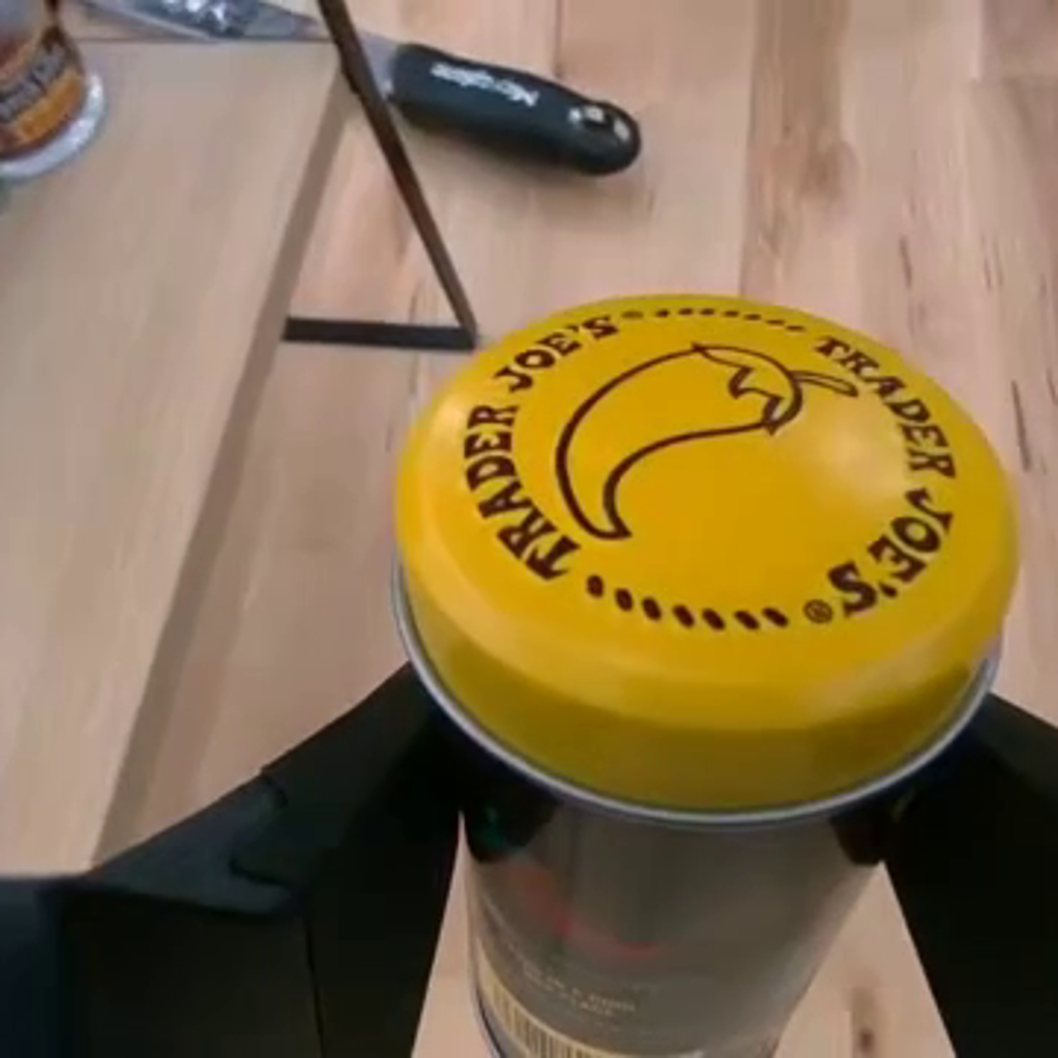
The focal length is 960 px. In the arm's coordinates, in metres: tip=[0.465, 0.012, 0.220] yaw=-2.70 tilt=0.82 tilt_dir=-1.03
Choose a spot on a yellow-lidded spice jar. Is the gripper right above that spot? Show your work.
Yellow-lidded spice jar: at (706, 559)
Spot straight below the gripper: (668, 705)
Gap right in the image ≈ 0.004 m
Gap up in the image ≈ -0.004 m
Image right, in the arm's axes = (cos(yaw), sin(yaw)) = (cos(-2.70), sin(-2.70)) = (-0.904, -0.427)
Image up, in the arm's axes = (-sin(yaw), cos(yaw)) = (0.427, -0.904)
Move = gap right * image right + gap up * image up = 0.004 * (-0.904, -0.427) + (-0.004) * (0.427, -0.904) = (-0.005, 0.002) m
Goal = tip + move = (0.465, 0.012) + (-0.005, 0.002) = (0.460, 0.014) m
Distance to move = sqrt((-0.005)^2 + 0.002^2) = 0.005 m
Lined up (within 0.02 m)? 0.005 < 0.02, so yes
